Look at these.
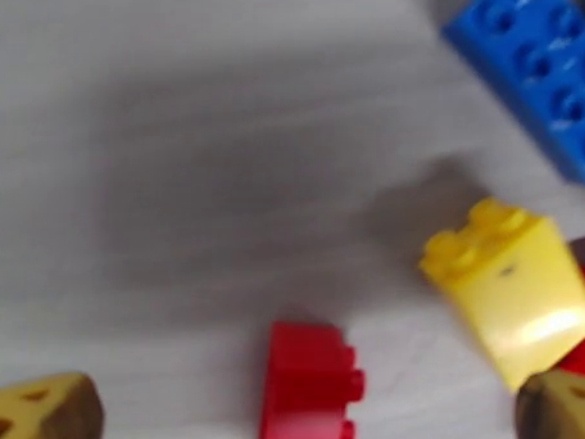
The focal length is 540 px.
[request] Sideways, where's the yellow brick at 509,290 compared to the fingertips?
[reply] right 2.0 inches
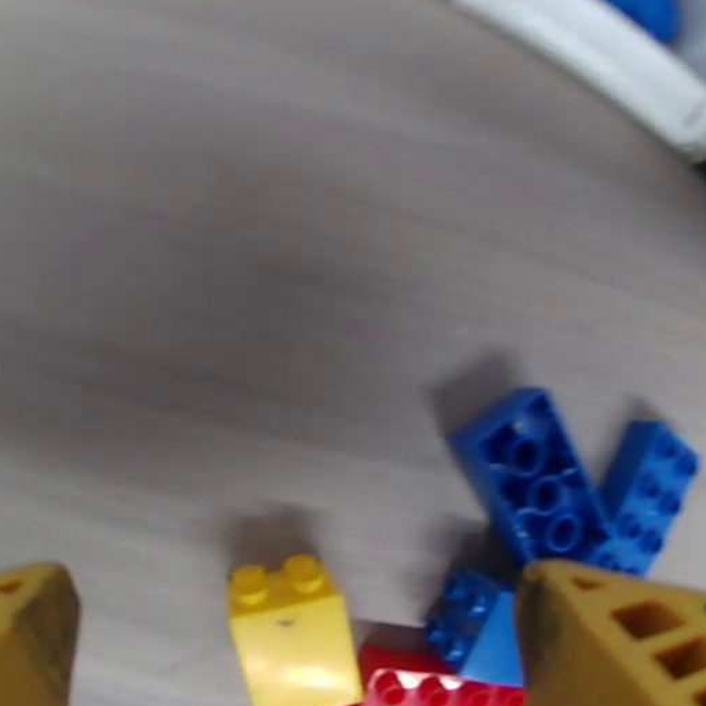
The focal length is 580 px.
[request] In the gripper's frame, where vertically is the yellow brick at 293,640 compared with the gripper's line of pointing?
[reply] down 2.1 inches
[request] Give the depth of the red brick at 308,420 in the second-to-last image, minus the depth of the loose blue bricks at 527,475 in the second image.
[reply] -1.7 inches
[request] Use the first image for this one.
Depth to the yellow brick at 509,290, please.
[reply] 4.8 inches
